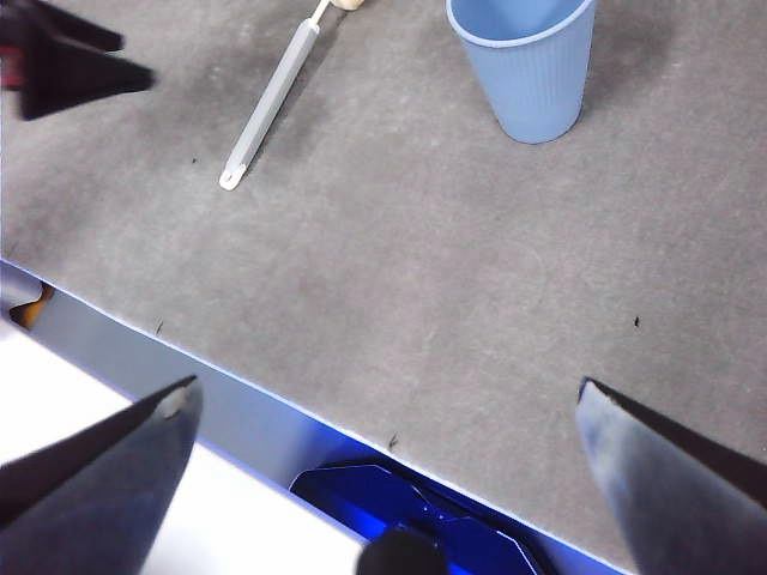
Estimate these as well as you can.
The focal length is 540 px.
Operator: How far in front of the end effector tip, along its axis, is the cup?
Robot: Approximately 19.3 cm.
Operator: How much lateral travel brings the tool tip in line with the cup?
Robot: Right 7.1 cm.
